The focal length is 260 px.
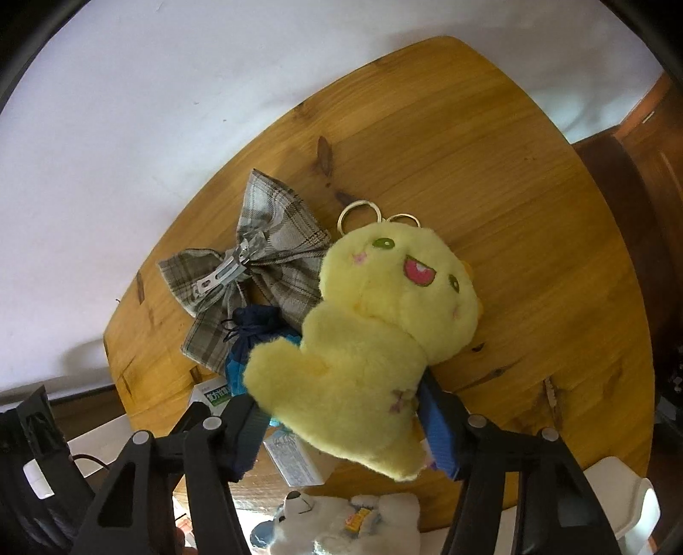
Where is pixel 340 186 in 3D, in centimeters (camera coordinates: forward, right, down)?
(17.6, 0.0, -7.2)

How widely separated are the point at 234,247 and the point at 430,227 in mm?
147

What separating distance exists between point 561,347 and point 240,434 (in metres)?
0.186

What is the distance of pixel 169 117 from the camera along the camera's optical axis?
0.130 meters

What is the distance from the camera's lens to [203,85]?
0.121m

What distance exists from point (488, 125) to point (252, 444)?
0.225 metres

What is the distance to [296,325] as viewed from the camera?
0.172 meters

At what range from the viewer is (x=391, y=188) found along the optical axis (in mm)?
164

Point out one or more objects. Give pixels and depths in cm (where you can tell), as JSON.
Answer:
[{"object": "yellow plush", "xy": [366, 337], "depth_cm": 9.6}, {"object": "plaid bow", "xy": [261, 278], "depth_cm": 18.5}, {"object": "blue pouch", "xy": [252, 337]}]

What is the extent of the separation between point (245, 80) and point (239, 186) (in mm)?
96

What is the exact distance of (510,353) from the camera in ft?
0.454

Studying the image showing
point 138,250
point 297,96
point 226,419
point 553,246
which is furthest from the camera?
point 138,250

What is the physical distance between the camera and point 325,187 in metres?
0.179

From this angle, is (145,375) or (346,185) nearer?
(346,185)

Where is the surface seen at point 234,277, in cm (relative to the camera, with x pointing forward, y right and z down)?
(18.9, -8.1, -0.8)

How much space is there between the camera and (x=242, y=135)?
7.47 inches

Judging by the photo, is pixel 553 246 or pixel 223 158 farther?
pixel 223 158

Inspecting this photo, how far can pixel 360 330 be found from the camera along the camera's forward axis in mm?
97
